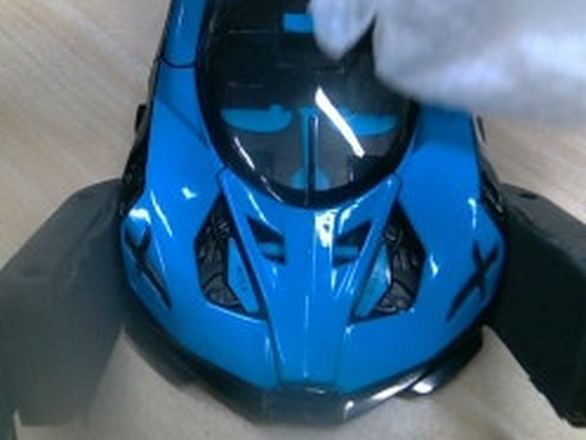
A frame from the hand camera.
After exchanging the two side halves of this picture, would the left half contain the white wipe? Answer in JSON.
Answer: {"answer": "yes"}
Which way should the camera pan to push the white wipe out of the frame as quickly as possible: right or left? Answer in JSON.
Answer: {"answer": "left"}
